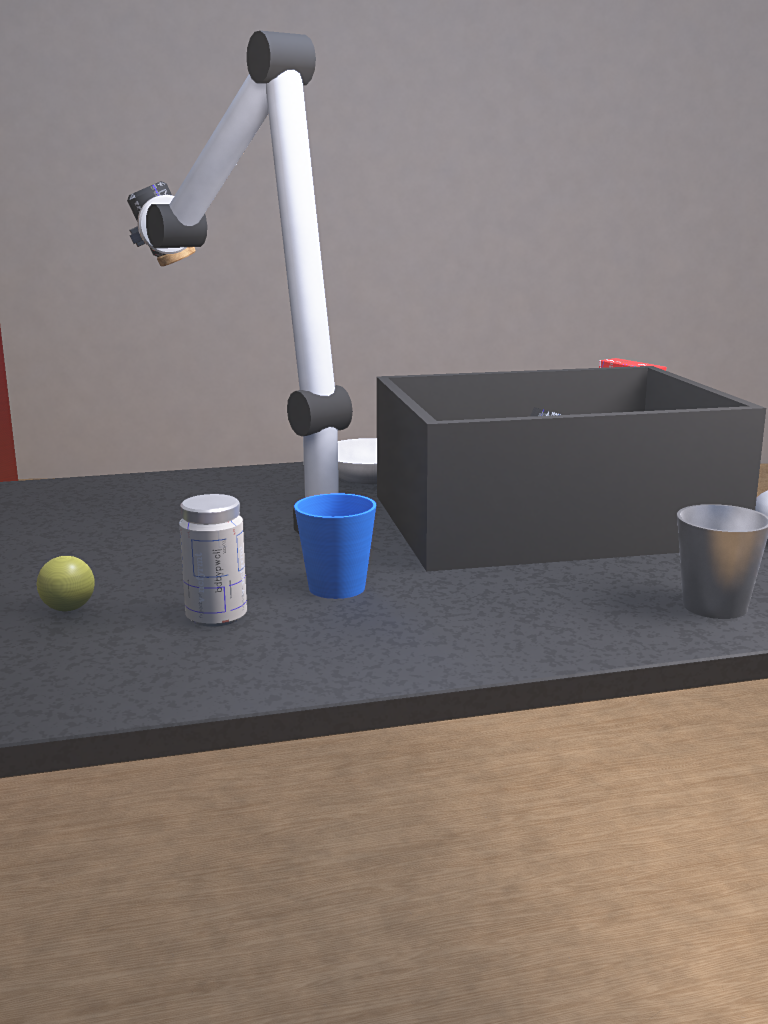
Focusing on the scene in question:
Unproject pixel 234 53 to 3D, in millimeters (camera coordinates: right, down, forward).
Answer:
(-568, -1742, 3912)

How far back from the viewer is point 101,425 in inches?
169.62

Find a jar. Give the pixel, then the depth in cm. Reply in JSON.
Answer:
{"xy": [213, 559], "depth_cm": 99.3}

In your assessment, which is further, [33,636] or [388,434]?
[388,434]

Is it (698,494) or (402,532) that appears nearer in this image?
(698,494)

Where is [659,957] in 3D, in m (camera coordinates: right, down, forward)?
(0.439, 0.709, 1.640)

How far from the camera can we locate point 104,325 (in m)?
4.186

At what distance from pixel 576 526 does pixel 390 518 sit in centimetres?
27.0

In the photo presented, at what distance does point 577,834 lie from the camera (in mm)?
1952

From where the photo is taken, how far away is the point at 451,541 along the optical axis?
1.158m

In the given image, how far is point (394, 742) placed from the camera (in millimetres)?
2277

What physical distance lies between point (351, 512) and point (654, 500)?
35.5 cm

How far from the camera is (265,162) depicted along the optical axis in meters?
4.036

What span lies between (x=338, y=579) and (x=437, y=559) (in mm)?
138

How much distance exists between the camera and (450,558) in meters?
1.164

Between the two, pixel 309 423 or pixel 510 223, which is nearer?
pixel 309 423

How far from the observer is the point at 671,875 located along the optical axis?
1834 millimetres

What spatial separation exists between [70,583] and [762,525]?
2.289 feet

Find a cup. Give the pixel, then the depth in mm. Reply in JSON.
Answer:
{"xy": [336, 542], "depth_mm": 1059}
